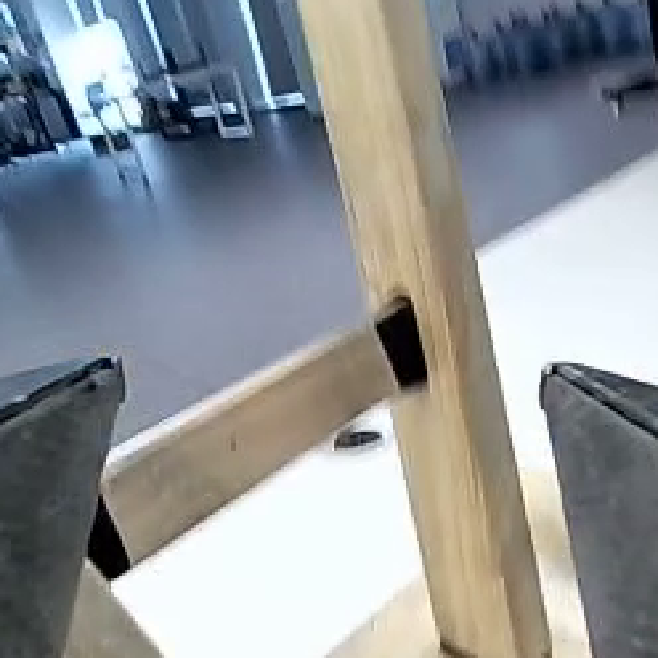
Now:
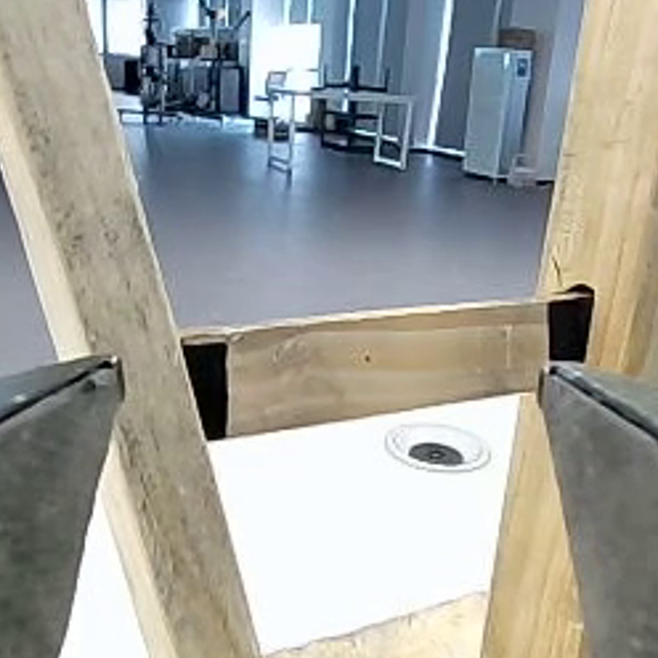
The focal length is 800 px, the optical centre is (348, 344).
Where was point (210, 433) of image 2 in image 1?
[117, 575]
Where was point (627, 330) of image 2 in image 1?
[446, 322]
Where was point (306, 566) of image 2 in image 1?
[273, 598]
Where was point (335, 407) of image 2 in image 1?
[220, 495]
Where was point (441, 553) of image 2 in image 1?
[388, 534]
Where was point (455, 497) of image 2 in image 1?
[385, 474]
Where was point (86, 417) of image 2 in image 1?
on the gripper
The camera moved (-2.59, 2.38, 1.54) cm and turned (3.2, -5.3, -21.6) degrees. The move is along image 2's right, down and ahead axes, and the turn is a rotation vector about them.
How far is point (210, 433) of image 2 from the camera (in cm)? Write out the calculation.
In image 1: (117, 575)
Lens distortion: small
With the camera's turn undone = (117, 575) rotated by (-3.2, 5.3, 21.6) degrees = (115, 529)
Shift in y = 529 - 433 = 96 px
Pixels from centre = 529 - 344 = 185 px
Depth = (focal length * move down - pixels from centre * move ahead) / shift = (800 * 2.38 - 185 * 1.54) / 96 = (1904 - 284.9) / 96 = 1619.1 / 96 = 16.9 cm
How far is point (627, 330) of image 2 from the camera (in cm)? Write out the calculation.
In image 1: (446, 322)
Lens distortion: small
With the camera's turn undone = (446, 322) rotated by (-3.2, 5.3, 21.6) degrees = (513, 418)
Shift in x = 513 - 627 = -114 px
Pixels from centre = 513 - 348 = 165 px
Depth = (focal length * move right - pixels from centre * move ahead) / shift = (800 * (-2.59) - 165 * 1.54) / (-114) = (-2072 - 254.1) / (-114) = -2326.1 / (-114) = 20.4 cm
